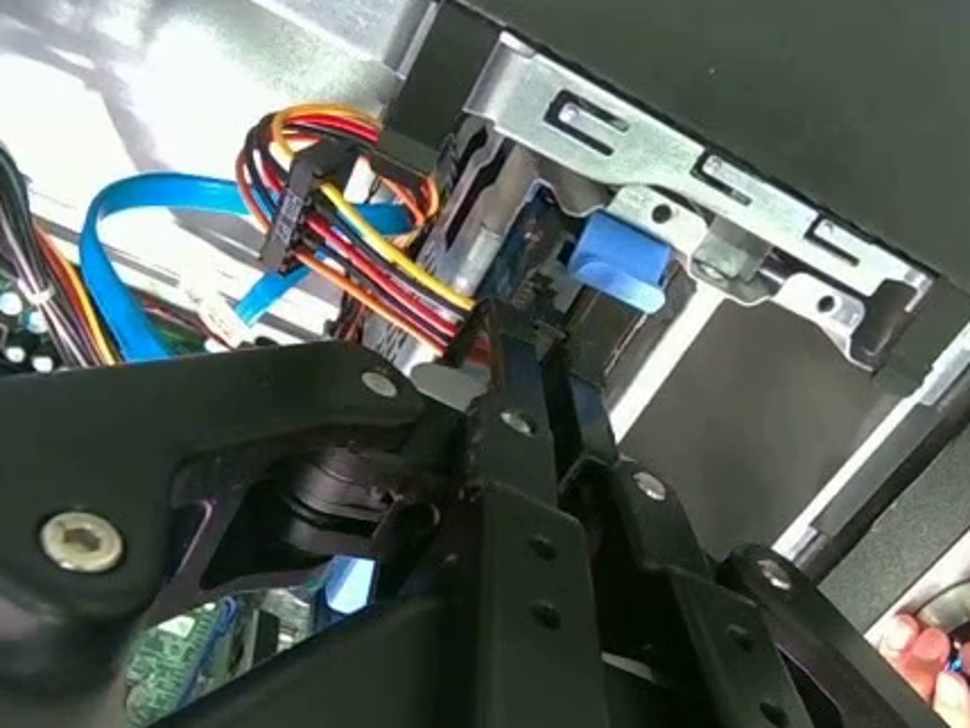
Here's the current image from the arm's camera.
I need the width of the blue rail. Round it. 1 cm
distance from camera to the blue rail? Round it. 15 cm
